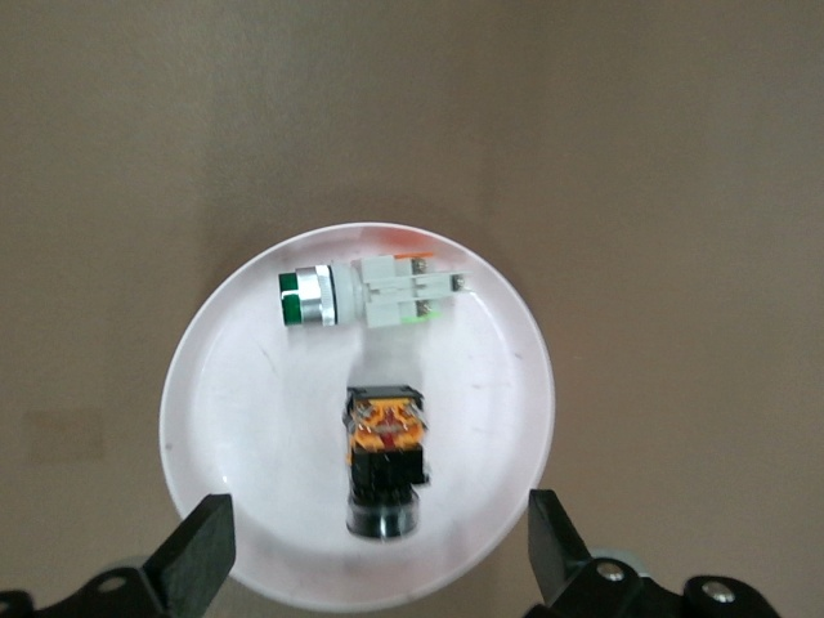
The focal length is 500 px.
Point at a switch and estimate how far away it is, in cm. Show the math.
Location: (384, 453)
Edge pixels: (349, 463), (424, 460)
Size in the image = sqrt((424 - 349)**2 + (463 - 460)**2) = 75 px
True size ~ 3.4 cm
Depth = focal length * true size / size in the image = 500 * 3.4 / 75 = 22.7 cm
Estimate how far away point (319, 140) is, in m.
0.234
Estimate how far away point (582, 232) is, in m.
0.272
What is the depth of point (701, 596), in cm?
9.4
